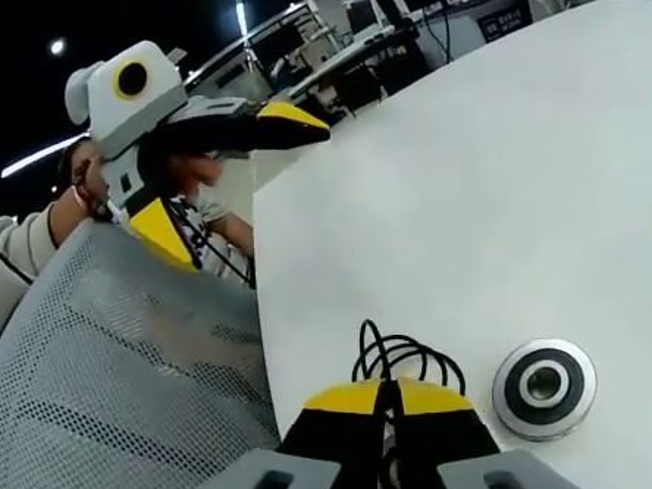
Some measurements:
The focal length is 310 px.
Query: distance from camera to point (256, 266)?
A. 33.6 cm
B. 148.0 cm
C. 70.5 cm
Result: A. 33.6 cm
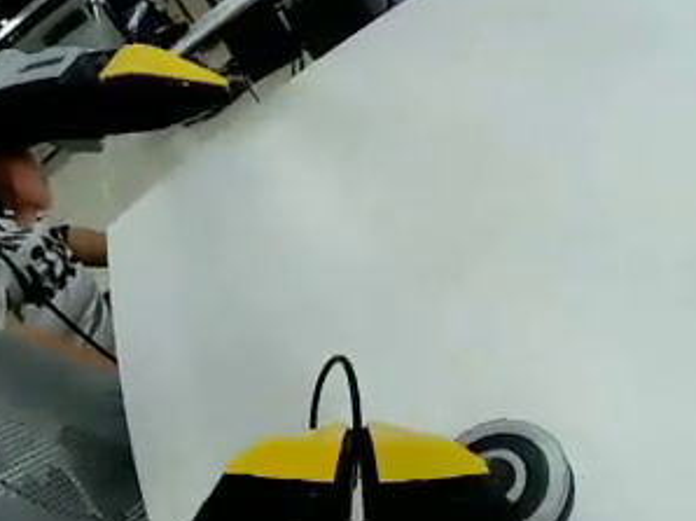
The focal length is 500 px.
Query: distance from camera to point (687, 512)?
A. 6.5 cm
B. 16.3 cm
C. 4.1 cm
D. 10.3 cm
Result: D. 10.3 cm
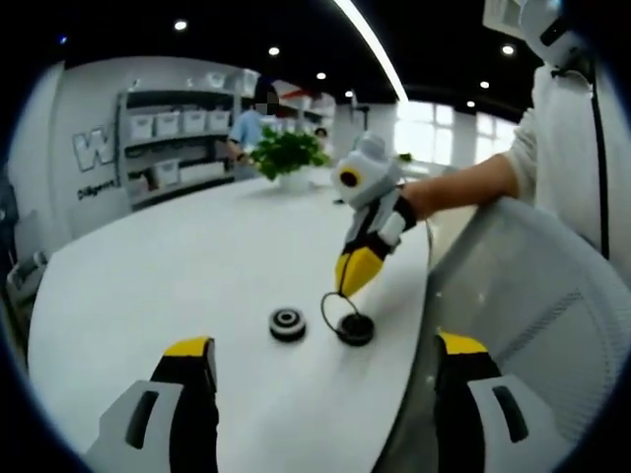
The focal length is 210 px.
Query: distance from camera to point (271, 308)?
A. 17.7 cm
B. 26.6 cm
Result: B. 26.6 cm
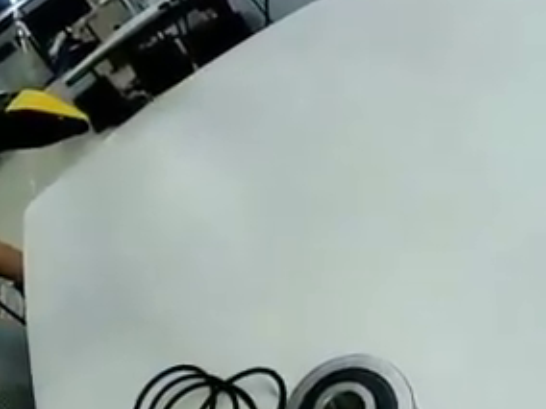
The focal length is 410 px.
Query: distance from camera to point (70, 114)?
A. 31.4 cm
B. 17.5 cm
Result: B. 17.5 cm
